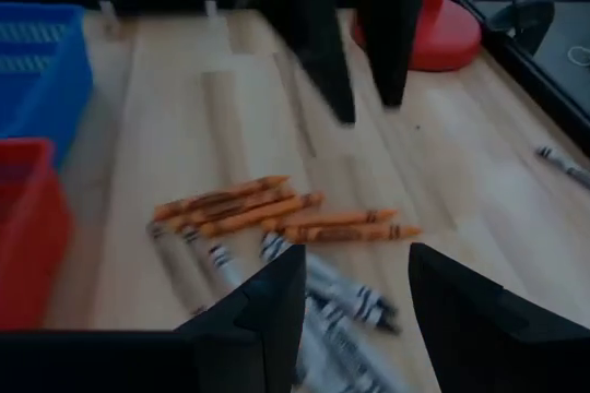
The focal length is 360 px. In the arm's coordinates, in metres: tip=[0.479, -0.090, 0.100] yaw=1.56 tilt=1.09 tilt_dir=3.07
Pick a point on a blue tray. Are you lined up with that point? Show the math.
Blue tray: pixel (30, 63)
Where the gripper would land if it went straight down: (325, 358)
Gap right in the image ≈ -0.247 m
Gap up in the image ≈ 0.216 m
Image right, in the arm's axes = (cos(yaw), sin(yaw)) = (cos(1.56), sin(1.56)) = (0.011, 1.000)
Image up, in the arm's axes = (-sin(yaw), cos(yaw)) = (-1.000, 0.011)
Move = gap right × image right + gap up × image up = -0.247 × (0.011, 1.000) + 0.216 × (-1.000, 0.011) = (-0.219, -0.245) m
Goal = tip + move = (0.479, -0.090) + (-0.219, -0.245) = (0.260, -0.335) m
Length of the move = √((-0.219)² + (-0.245)²) = 0.329 m
Lined up (within 0.02 m)? 0.329 ≥ 0.02, so no
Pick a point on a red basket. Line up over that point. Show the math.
Red basket: pixel (20, 214)
Where the gripper would land if it went straight down: (325, 358)
Gap right in the image ≈ -0.142 m
Gap up in the image ≈ 0.039 m
Image right, in the arm's axes = (cos(yaw), sin(yaw)) = (cos(1.56), sin(1.56)) = (0.011, 1.000)
Image up, in the arm's axes = (-sin(yaw), cos(yaw)) = (-1.000, 0.011)
Move = gap right × image right + gap up × image up = -0.142 × (0.011, 1.000) + 0.039 × (-1.000, 0.011) = (-0.041, -0.142) m
Goal = tip + move = (0.479, -0.090) + (-0.041, -0.142) = (0.438, -0.232) m
Length of the move = √((-0.041)² + (-0.142)²) = 0.148 m
Lined up already (within 0.02 m)? 0.148 ≥ 0.02, so no
